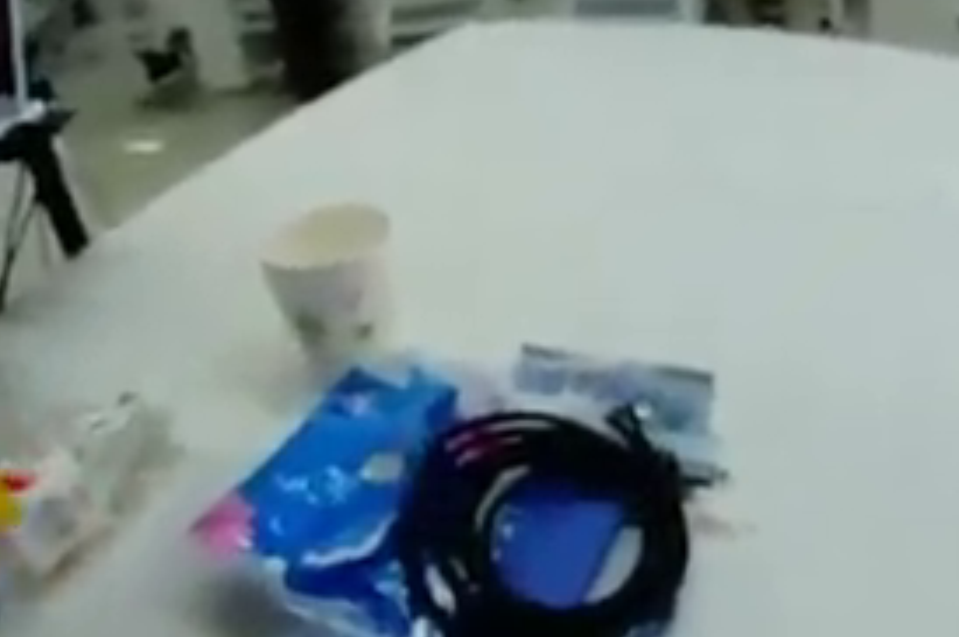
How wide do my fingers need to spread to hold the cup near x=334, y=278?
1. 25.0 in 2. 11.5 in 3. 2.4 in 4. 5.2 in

3

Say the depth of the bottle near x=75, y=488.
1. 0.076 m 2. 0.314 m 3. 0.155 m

2

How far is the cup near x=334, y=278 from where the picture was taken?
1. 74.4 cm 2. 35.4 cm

2

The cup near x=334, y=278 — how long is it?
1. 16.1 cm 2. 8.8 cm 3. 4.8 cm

2

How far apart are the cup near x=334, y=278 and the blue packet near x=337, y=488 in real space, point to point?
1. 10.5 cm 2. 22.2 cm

1

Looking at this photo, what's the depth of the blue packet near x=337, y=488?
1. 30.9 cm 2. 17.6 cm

1

